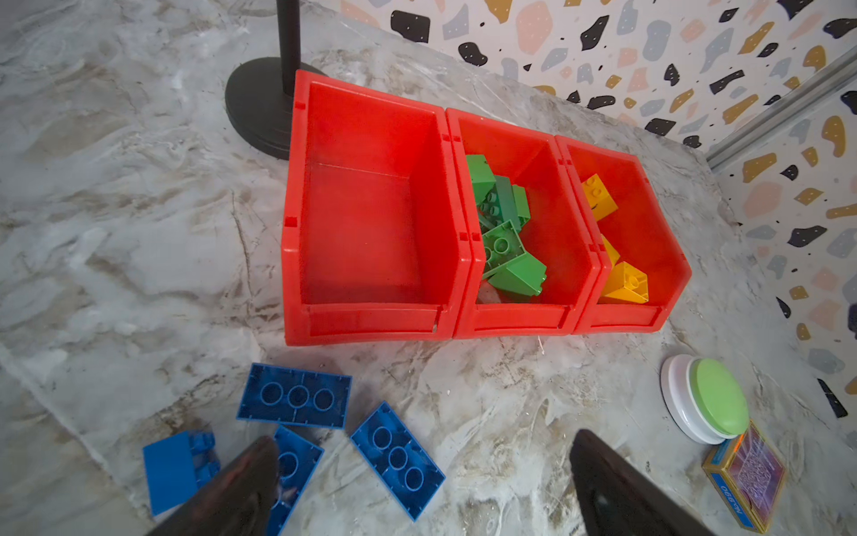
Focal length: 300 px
With the black round-based stand at pixel x=260, y=86 as reference, camera depth of the long blue lego at pixel x=299, y=453: closer.
In image coordinates, the gripper lies on the following side of the blue brick at pixel x=180, y=460: right.
In this shot, the vertical image direction of the long blue lego at pixel x=299, y=453 with respect to the black round-based stand at pixel x=260, y=86 is down.
To sit at the horizontal centre of the frame, the black round-based stand at pixel x=260, y=86 should move right.
Relative to the long blue lego at pixel x=299, y=453, the gripper is on the right.
